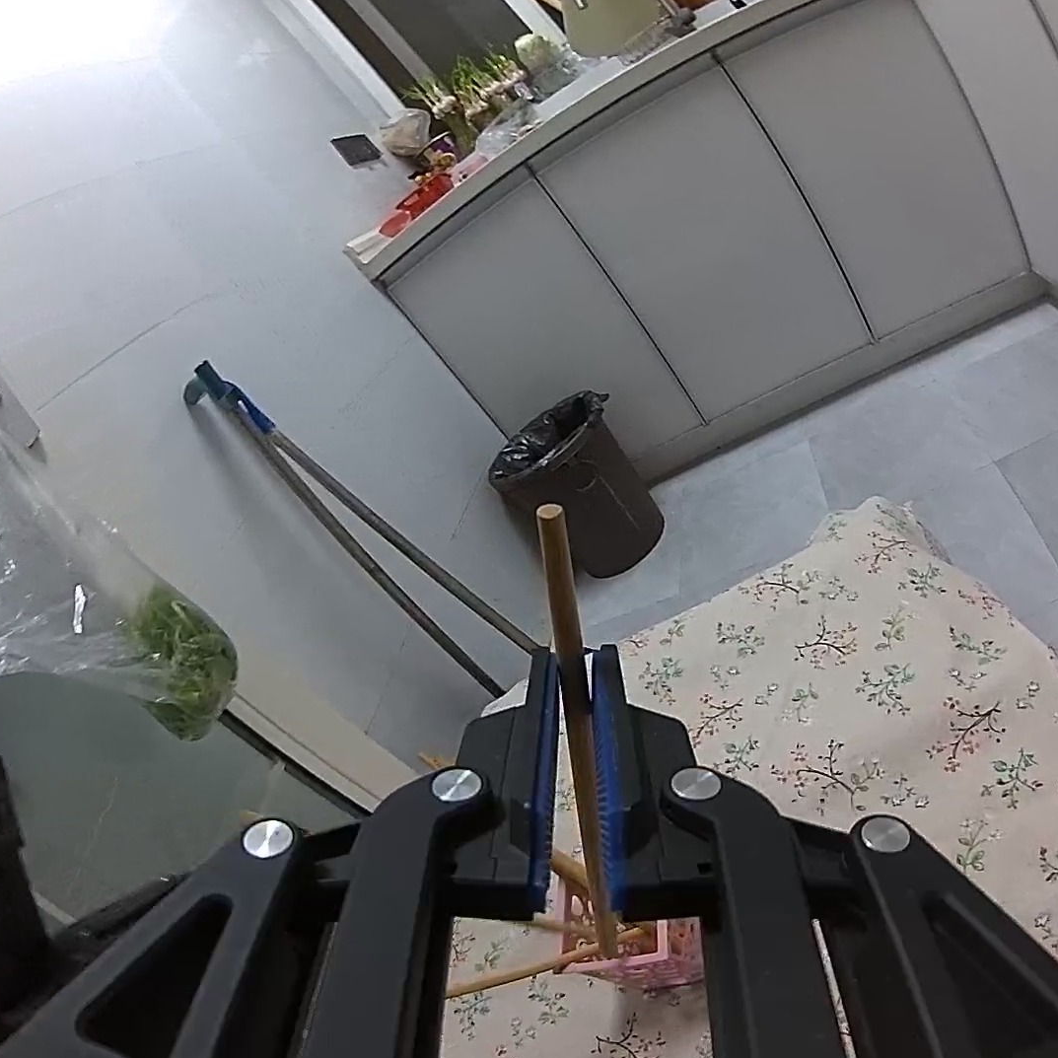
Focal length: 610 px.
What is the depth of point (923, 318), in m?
1.040
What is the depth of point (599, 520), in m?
1.162
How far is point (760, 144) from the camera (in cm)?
89.7
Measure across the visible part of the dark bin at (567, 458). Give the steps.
Physical size ≈ 36.3 cm
Opposite edges: (531, 421), (651, 549)
Size in the image = √((651 - 531)² + (549 - 421)²) = 175 px
